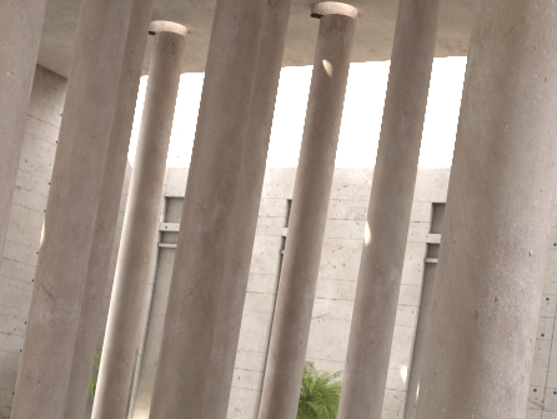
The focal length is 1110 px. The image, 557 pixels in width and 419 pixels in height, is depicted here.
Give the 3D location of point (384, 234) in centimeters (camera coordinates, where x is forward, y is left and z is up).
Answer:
(2106, -194, -48)

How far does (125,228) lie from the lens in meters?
26.6

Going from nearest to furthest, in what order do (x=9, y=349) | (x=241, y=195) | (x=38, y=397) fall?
(x=38, y=397), (x=241, y=195), (x=9, y=349)

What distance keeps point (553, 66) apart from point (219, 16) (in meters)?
9.57

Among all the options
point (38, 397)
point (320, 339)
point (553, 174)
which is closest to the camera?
point (553, 174)

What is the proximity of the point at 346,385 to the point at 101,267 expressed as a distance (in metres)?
5.07

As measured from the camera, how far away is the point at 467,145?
8787mm

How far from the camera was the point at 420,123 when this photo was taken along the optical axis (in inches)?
850

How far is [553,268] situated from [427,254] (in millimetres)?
3188

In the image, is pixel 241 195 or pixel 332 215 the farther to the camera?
pixel 332 215

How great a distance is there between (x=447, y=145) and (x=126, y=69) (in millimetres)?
10201

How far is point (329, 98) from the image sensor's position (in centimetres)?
2449

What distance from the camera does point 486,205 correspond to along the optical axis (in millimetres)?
8559

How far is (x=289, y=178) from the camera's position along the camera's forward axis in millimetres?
30582

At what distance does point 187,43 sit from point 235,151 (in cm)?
1199

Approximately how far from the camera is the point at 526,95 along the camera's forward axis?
869cm

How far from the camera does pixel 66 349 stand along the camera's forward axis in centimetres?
1656

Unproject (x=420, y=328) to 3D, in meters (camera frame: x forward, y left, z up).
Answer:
(27.86, -3.48, -2.95)

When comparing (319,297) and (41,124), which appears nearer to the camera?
(319,297)

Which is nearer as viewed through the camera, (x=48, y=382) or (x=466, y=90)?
(x=466, y=90)

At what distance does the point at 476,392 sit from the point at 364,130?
2178cm

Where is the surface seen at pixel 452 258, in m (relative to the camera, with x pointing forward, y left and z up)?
(8.62, -1.31, -0.38)

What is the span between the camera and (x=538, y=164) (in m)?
8.63
